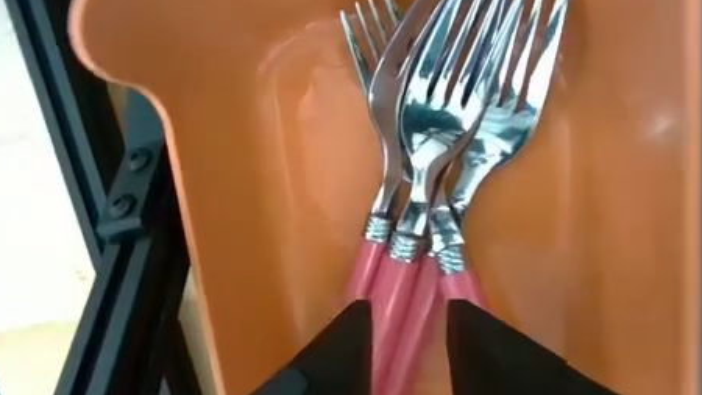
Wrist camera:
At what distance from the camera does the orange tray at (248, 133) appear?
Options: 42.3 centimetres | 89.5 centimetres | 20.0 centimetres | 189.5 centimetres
20.0 centimetres
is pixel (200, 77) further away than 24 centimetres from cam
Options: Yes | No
No
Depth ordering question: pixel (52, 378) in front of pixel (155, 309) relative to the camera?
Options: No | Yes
No
